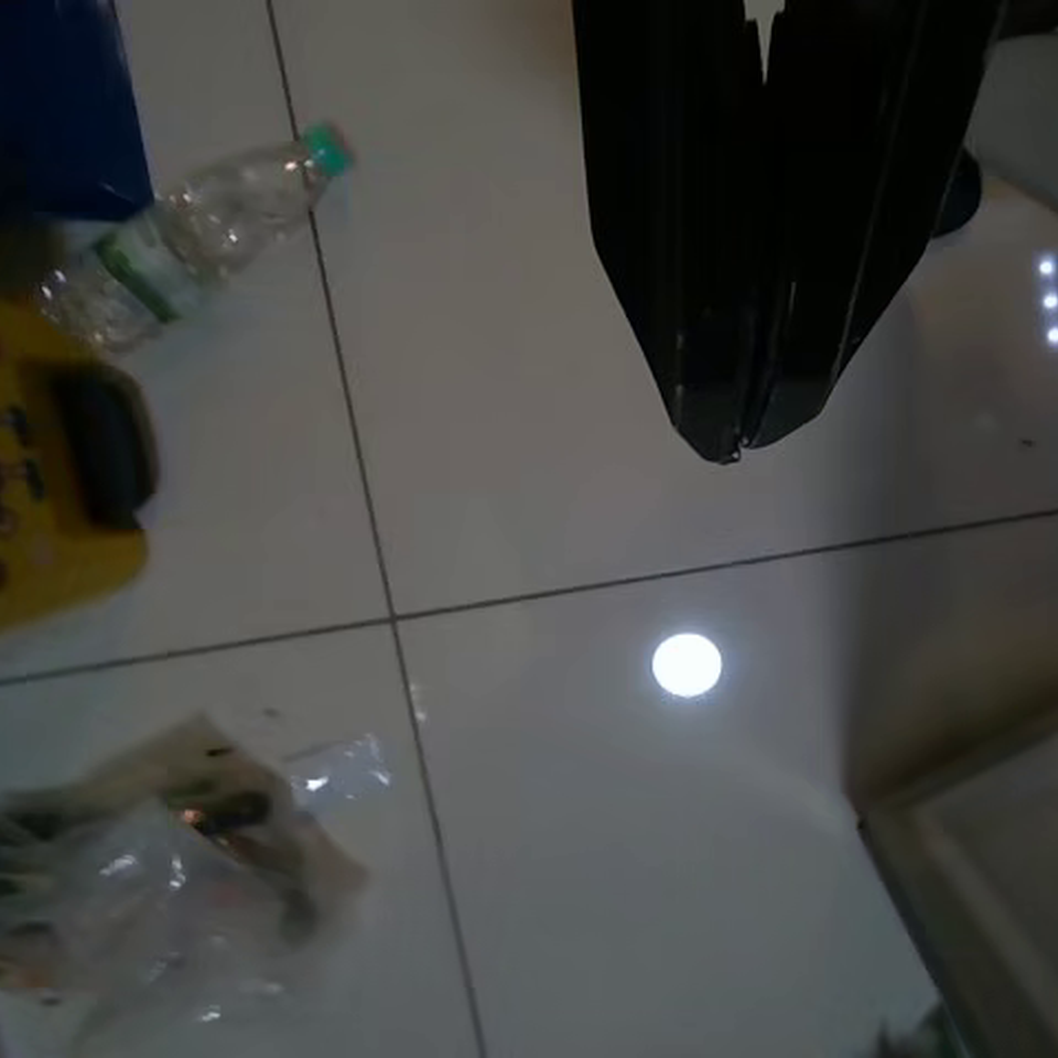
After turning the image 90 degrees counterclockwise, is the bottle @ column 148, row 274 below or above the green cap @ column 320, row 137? Below.
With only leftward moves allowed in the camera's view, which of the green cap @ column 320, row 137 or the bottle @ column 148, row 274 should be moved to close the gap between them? The green cap.
